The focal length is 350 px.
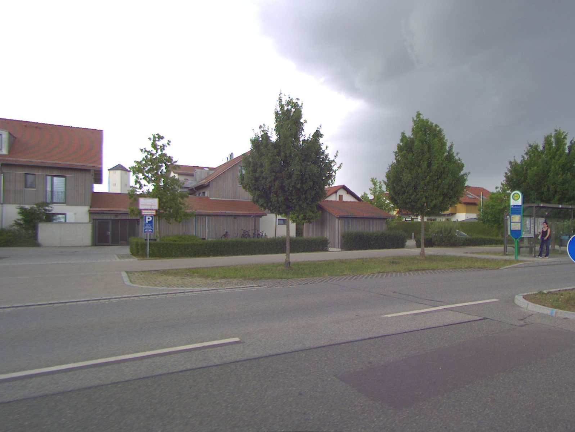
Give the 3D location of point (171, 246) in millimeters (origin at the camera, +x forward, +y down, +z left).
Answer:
(17493, 1425, 5633)

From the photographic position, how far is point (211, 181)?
38352 mm

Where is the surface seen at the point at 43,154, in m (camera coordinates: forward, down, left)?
(28.30, -4.59, 18.92)

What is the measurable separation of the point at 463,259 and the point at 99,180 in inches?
1501

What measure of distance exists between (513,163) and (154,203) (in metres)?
22.0

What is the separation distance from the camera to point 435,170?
1570 cm

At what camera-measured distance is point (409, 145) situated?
663 inches

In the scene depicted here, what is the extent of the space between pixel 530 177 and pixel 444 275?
47.5 ft

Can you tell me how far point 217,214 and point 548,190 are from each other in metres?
26.4

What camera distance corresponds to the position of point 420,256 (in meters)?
16.7

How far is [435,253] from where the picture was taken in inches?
705

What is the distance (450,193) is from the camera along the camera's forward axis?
16.0 meters

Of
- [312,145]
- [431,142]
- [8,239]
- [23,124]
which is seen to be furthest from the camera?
[23,124]

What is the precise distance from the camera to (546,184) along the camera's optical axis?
1971 centimetres

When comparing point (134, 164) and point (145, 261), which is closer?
point (145, 261)

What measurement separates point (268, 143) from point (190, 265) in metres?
5.32

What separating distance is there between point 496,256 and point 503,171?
883 centimetres

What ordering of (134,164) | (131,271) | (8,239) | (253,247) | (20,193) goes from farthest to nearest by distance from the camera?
(20,193), (8,239), (253,247), (134,164), (131,271)

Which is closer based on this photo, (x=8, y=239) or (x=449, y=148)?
(x=449, y=148)

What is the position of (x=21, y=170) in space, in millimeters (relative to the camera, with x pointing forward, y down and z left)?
(27739, -3286, 20178)

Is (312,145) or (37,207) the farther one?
(37,207)

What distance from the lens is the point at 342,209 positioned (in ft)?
78.2

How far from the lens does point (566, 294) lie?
260 inches
